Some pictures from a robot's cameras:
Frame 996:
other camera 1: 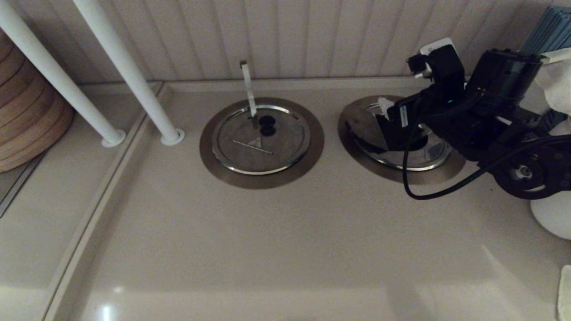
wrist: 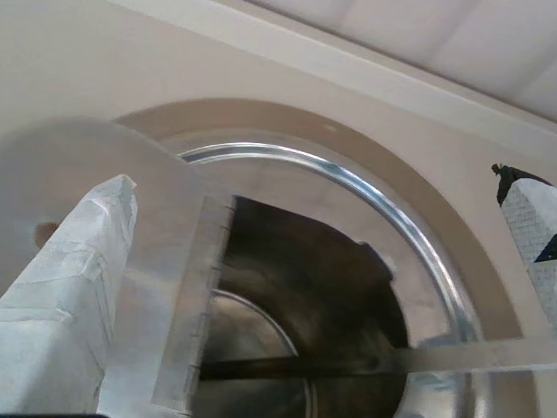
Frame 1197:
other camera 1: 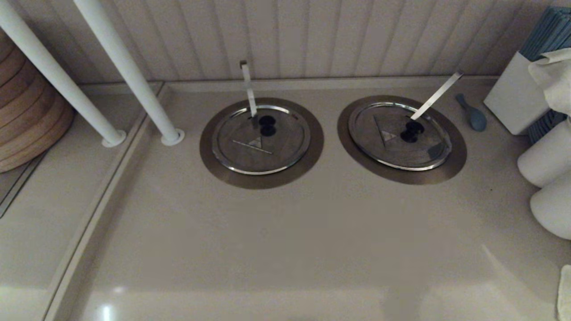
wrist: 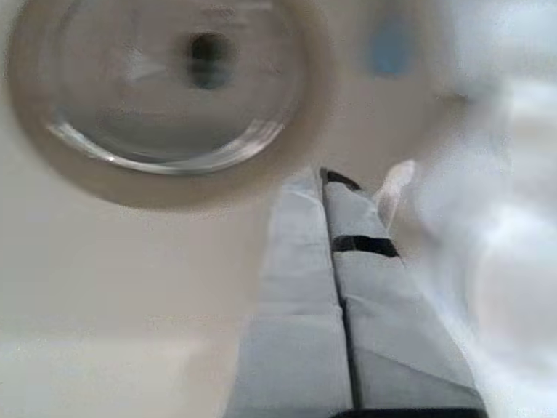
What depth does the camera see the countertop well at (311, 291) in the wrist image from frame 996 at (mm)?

271 millimetres.

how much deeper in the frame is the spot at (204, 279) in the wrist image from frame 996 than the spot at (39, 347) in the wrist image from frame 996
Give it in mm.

169 millimetres.

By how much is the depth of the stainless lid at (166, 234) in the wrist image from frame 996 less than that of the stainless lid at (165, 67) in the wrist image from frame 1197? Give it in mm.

218 millimetres.

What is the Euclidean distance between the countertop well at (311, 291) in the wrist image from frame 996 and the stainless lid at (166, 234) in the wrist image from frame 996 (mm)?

89 millimetres.

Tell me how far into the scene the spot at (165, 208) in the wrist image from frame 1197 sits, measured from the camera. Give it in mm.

416 millimetres.

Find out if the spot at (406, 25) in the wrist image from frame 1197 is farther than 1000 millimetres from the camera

No.

